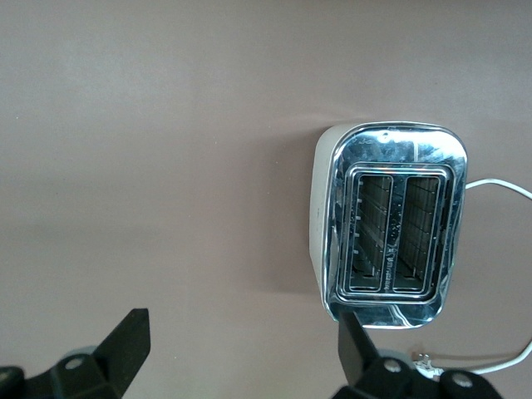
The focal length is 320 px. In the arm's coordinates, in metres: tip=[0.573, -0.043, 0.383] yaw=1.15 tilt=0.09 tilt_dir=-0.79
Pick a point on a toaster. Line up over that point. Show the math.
Toaster: at (386, 225)
Going straight down, the gripper lands at: (267, 190)
Offset right in the picture ~ 0.141 m
Offset up in the picture ~ -0.011 m
Picture right, in the arm's axes = (cos(yaw), sin(yaw)) = (cos(1.15), sin(1.15)) = (0.408, 0.913)
Picture up, in the arm's axes = (-sin(yaw), cos(yaw)) = (-0.913, 0.408)
Move = offset right * picture right + offset up * picture up = 0.141 * (0.408, 0.913) + (-0.011) * (-0.913, 0.408) = (0.068, 0.124) m
New position = tip + move = (0.573, -0.043) + (0.068, 0.124) = (0.641, 0.081) m
Distance to move = sqrt(0.068**2 + 0.124**2) = 0.141 m
Lined up already (within 0.02 m)? 0.141 >= 0.02, so no
